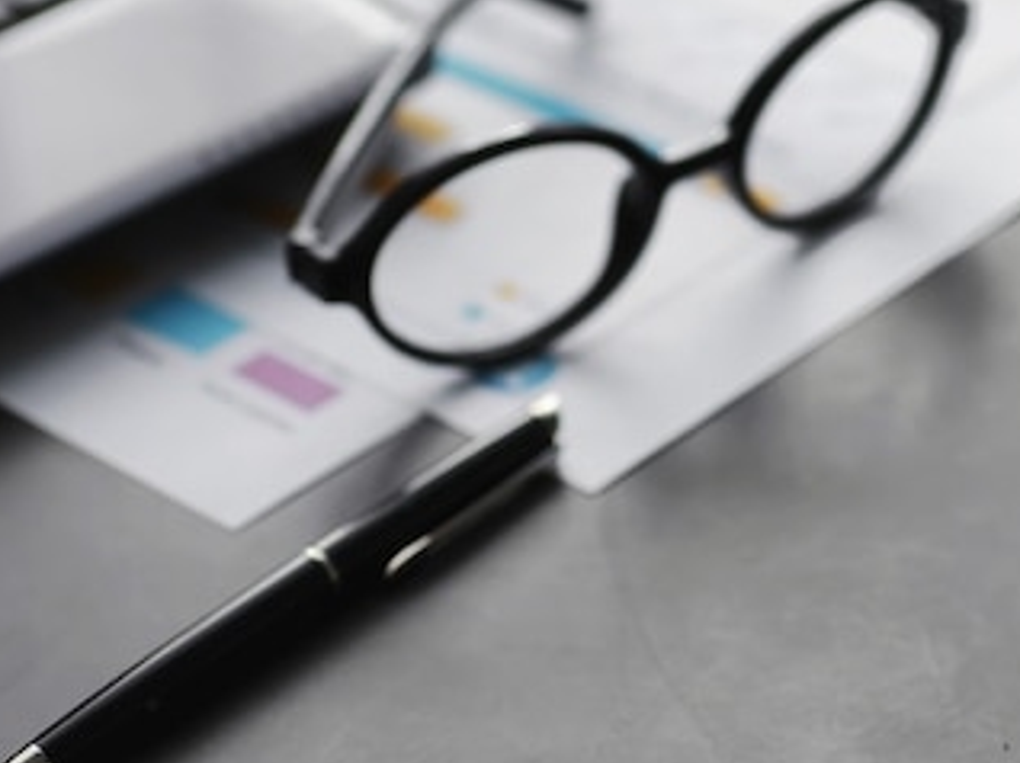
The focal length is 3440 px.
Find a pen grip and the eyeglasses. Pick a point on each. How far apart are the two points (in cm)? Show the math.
Pen grip: at (197, 665), depth ≈ 56.6 cm
Eyeglasses: at (604, 184), depth ≈ 66.2 cm
Gap across the image ≈ 10.4 cm
Depth gap = 66.2 - 56.6 = 9.6 cm
Total distance = √(gap across the image² + depth gap²) = √(10.4² + 9.6²) = 14.2 cm
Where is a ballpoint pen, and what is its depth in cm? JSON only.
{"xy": [280, 607], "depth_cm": 57.5}
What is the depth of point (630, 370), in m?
0.634
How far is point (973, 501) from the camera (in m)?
0.605
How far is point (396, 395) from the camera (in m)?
0.627
